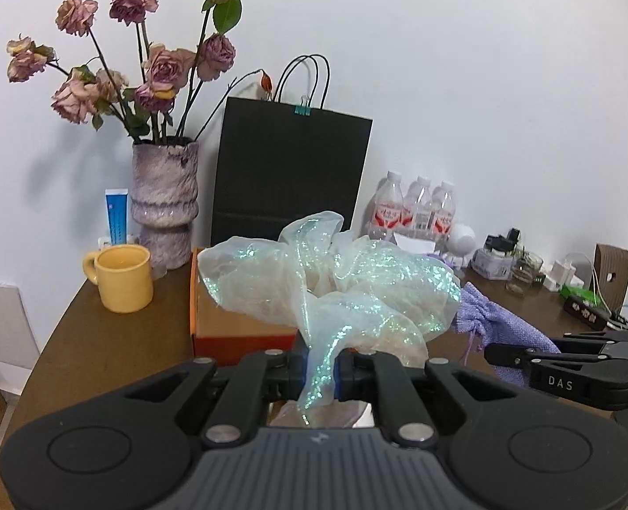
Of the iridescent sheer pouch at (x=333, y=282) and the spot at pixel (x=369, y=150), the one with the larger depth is the spot at pixel (x=369, y=150).
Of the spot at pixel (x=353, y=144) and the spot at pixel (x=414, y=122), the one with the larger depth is the spot at pixel (x=414, y=122).
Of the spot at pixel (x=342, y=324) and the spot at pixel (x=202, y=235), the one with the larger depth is the spot at pixel (x=202, y=235).
